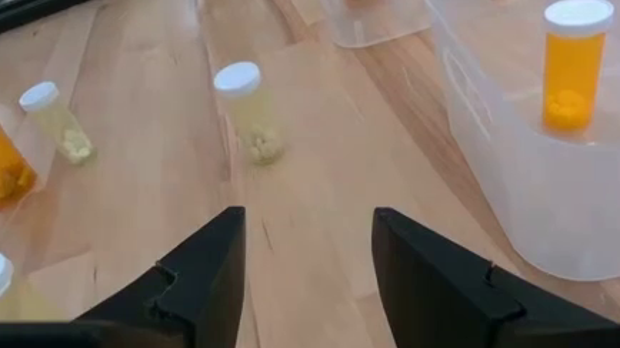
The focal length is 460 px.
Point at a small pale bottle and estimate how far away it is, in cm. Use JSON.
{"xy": [40, 104], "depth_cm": 31.8}
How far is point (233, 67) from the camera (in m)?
0.269
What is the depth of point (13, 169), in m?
0.337
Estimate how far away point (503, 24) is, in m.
0.328
